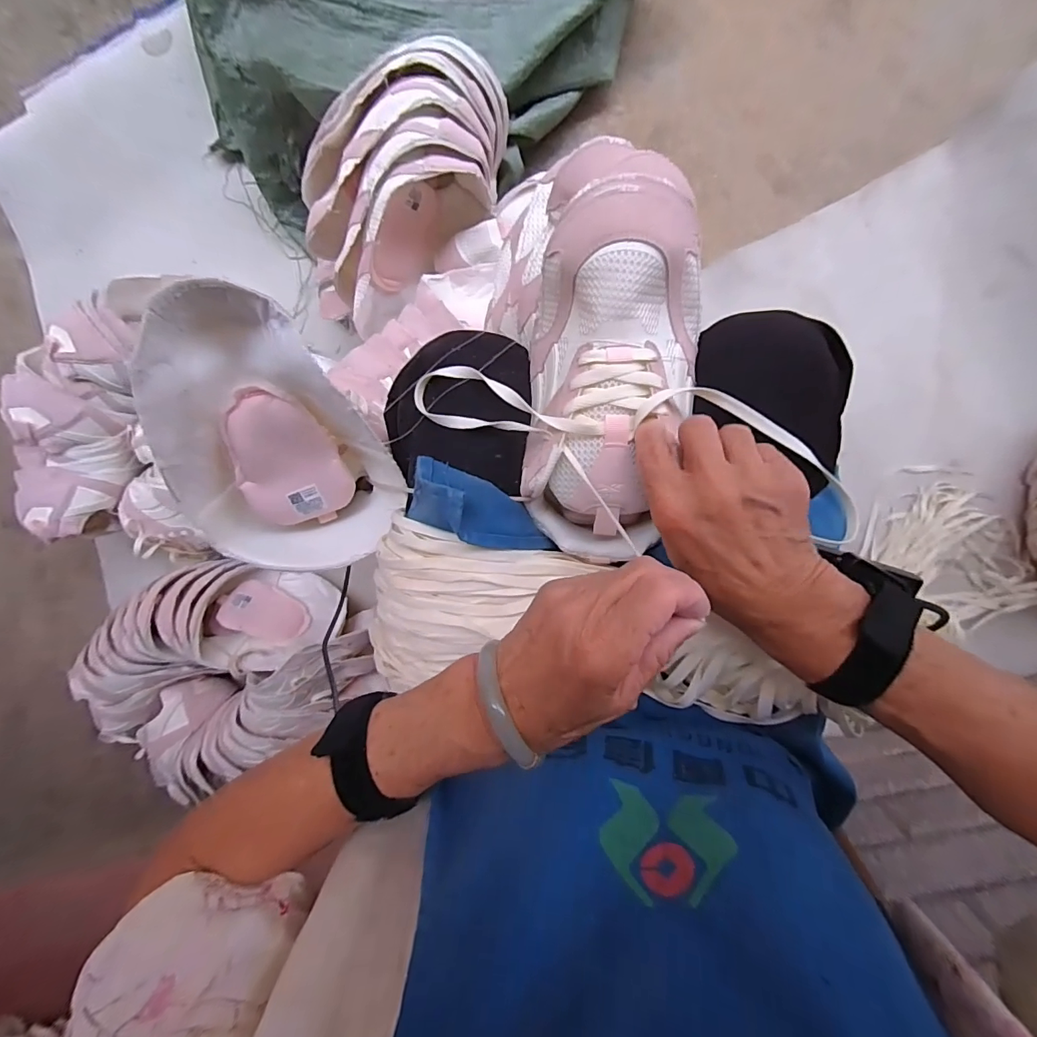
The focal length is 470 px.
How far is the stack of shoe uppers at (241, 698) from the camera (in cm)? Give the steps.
Edges: (103, 739), (332, 583)
Real size ~ 42.1 cm
Size in the image = sqrt((332 - 103)**2 + (739 - 583)**2) = 277 px
Distance from the camera = focal length * real size / size in the image = 470 * 42.1 / 277 = 71.4 cm
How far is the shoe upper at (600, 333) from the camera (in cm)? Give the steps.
Edges: (637, 171), (592, 535)
Real size ~ 24.4 cm
Size in the image = sqrt((637 - 592)**2 + (535 - 171)**2) = 367 px
Distance from the camera = focal length * real size / size in the image = 470 * 24.4 / 367 = 31.2 cm
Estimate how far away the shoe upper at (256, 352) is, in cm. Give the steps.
Edges: (154, 295), (354, 562)
Real size ~ 25.2 cm
Size in the image = sqrt((354 - 154)**2 + (562 - 295)**2) = 334 px
Distance from the camera = focal length * real size / size in the image = 470 * 25.2 / 334 = 35.5 cm
